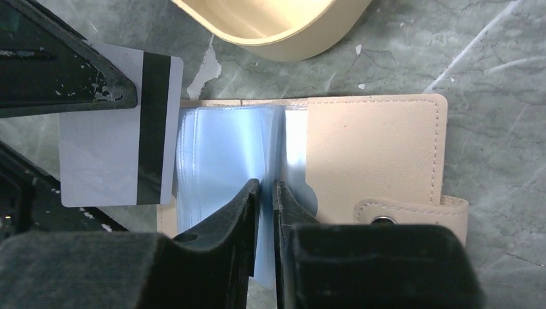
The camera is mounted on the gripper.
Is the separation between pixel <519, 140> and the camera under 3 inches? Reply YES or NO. NO
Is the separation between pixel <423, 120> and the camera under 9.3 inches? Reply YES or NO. YES
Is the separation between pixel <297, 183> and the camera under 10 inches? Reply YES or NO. YES
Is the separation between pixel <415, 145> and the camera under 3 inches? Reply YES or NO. NO
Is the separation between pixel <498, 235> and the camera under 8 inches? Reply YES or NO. YES
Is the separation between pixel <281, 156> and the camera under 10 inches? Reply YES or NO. YES
